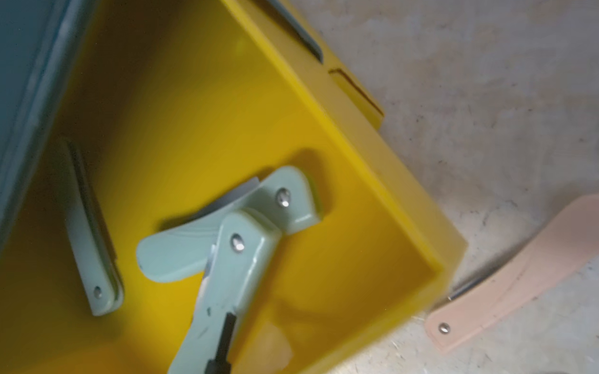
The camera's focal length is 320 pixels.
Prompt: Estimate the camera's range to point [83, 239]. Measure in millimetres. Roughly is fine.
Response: ~182 millimetres.

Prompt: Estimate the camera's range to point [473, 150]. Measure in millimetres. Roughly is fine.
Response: ~164 millimetres.

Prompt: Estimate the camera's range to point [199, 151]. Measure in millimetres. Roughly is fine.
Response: ~153 millimetres.

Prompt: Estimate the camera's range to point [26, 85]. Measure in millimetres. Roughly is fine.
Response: ~82 millimetres.

